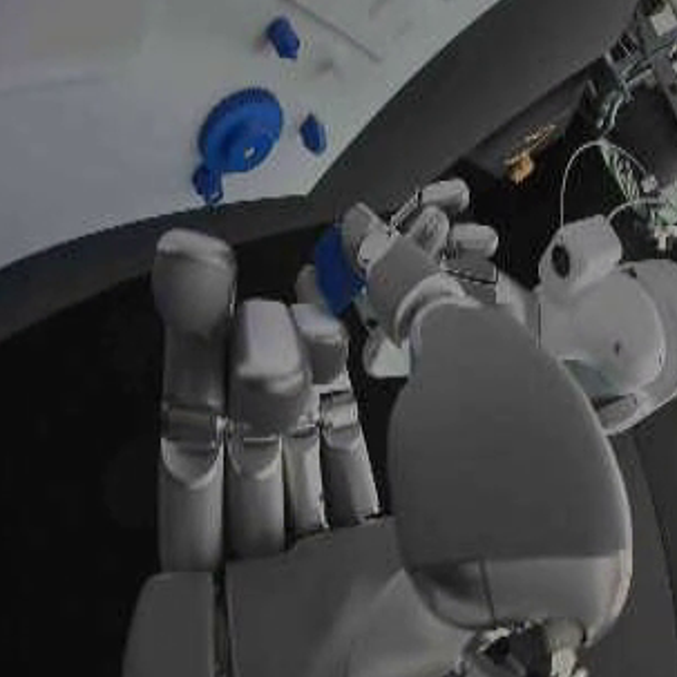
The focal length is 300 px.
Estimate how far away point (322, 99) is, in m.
0.204
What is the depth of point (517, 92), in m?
0.409
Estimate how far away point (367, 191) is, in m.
0.476
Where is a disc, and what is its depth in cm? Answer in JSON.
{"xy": [242, 128], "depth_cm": 16.0}
